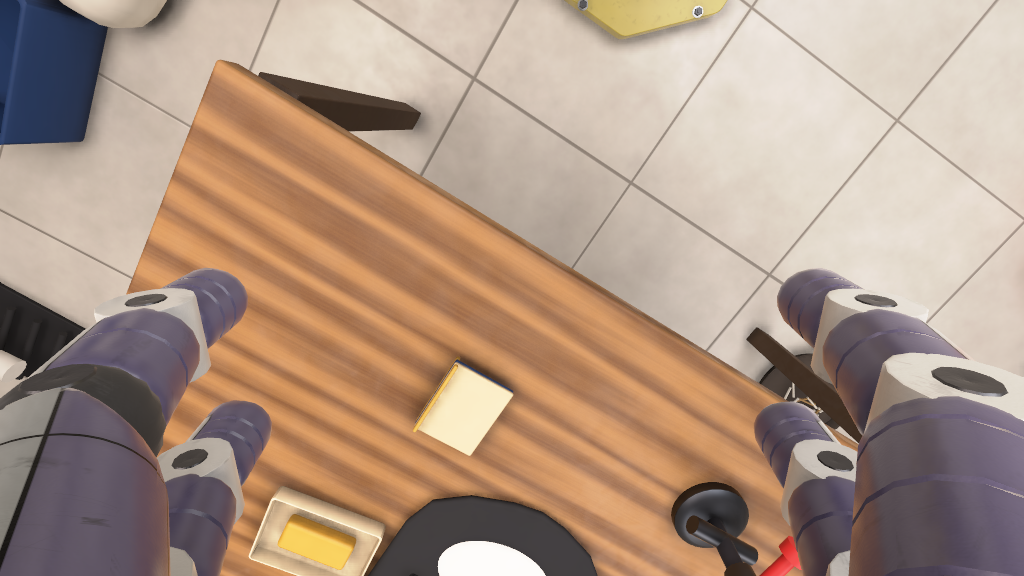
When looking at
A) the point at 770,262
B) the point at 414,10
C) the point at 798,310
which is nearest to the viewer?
the point at 798,310

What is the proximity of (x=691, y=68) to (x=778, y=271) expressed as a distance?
0.627 metres

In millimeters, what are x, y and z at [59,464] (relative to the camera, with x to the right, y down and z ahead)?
(-69, 27, 74)

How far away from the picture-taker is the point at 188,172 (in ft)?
1.775

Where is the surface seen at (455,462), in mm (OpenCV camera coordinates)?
(-78, 240, 663)

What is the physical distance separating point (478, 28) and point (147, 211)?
104.9 cm

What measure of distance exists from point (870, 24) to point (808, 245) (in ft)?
1.853

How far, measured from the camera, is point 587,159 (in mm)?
1308

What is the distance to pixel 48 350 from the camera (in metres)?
1.483

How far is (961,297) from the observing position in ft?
4.681

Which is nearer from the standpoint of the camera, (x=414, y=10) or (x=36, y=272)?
(x=414, y=10)

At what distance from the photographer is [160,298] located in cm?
15.0

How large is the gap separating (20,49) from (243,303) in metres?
1.373

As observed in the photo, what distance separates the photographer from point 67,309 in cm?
145.6

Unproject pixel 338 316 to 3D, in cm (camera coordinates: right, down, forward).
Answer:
(-21.4, 3.5, 59.5)

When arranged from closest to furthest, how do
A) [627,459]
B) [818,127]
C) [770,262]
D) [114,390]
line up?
[114,390]
[627,459]
[818,127]
[770,262]

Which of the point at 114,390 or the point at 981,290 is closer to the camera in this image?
the point at 114,390

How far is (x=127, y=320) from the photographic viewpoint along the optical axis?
131mm

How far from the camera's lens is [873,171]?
4.310 ft

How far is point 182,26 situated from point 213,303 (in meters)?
1.432

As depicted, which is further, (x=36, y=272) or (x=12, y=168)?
(x=36, y=272)

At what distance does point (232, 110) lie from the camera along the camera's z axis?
0.520m

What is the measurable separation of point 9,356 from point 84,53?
87.9 centimetres
